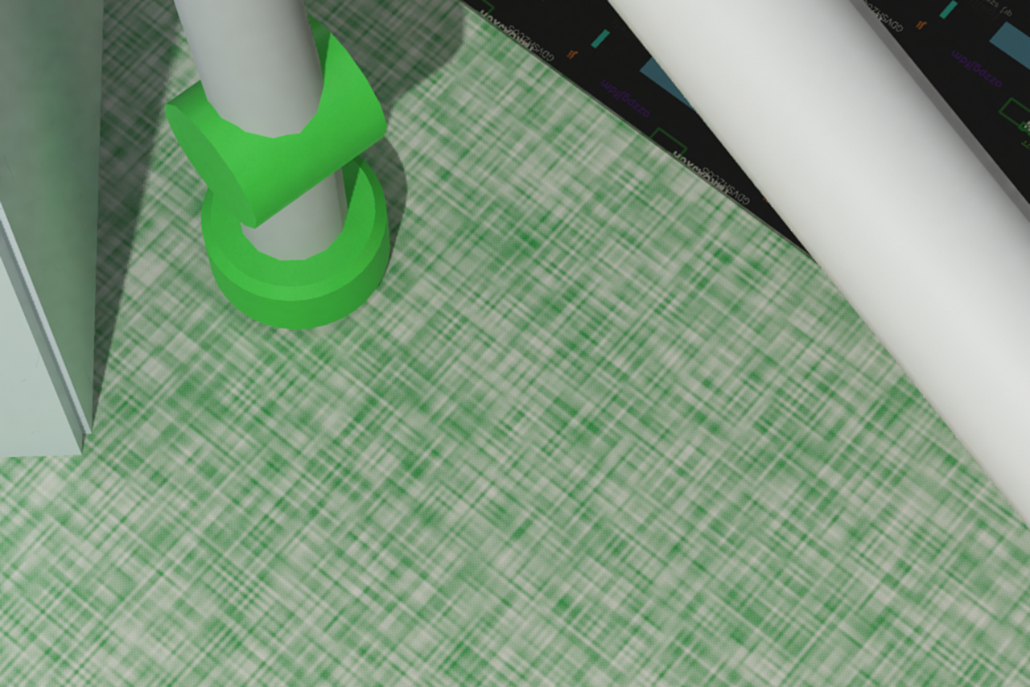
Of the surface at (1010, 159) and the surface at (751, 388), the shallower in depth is the surface at (751, 388).
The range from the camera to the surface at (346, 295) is 110.9 cm.
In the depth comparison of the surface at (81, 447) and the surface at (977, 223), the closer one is the surface at (977, 223).
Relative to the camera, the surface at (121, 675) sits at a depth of 107.5 cm.
